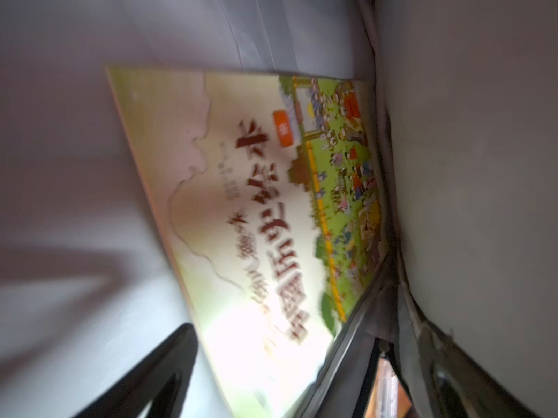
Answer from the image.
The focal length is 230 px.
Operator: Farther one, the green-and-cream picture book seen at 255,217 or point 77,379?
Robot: The green-and-cream picture book seen at 255,217
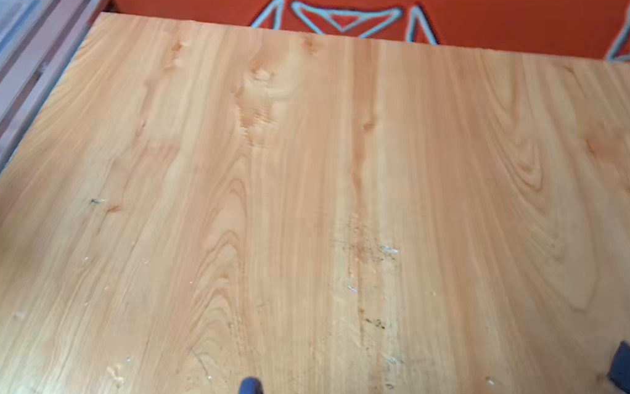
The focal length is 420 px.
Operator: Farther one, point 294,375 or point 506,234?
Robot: Point 506,234
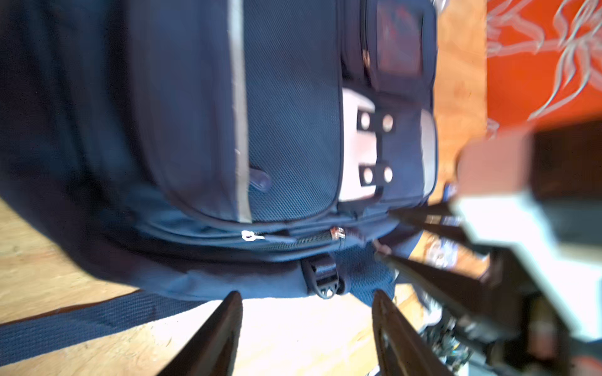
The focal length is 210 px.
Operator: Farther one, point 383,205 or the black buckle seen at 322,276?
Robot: Point 383,205
